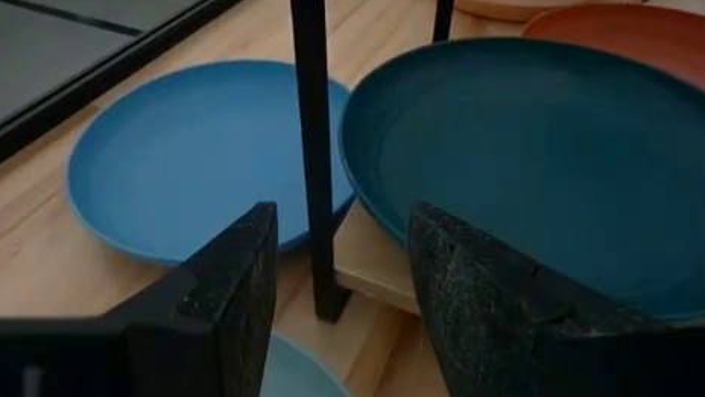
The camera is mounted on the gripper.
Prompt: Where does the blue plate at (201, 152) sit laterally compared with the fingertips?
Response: left by 3.3 inches

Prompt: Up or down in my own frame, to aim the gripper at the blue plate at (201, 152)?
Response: down

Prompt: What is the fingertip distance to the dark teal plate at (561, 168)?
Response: 7.6 inches

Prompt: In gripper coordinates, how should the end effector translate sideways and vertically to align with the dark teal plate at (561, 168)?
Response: right by 4.9 inches and down by 1.8 inches

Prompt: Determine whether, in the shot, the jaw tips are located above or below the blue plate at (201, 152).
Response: below

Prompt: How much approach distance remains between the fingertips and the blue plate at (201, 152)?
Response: 9.0 inches

